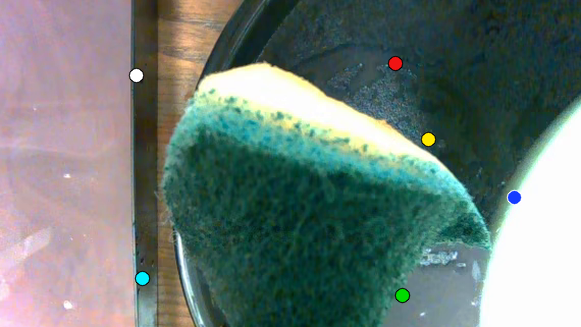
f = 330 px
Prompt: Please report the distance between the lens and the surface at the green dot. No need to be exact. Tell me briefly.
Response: 19 centimeters or so.

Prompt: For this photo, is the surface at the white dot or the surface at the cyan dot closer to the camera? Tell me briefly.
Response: Going with the surface at the white dot.

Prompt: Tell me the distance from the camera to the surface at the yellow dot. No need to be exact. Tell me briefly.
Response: I'd estimate 17 centimeters.

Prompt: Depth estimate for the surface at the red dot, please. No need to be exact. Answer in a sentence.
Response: The camera is 16 centimeters from the surface at the red dot.

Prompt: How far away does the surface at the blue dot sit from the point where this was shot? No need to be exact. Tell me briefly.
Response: I'd estimate 18 centimeters.

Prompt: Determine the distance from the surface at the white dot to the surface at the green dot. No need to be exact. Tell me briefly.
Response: Around 18 centimeters.

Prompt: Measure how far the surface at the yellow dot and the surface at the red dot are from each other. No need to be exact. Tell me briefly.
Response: Close to 4 centimeters.

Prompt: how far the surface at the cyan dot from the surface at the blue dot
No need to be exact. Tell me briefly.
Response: It comes to 20 centimeters.

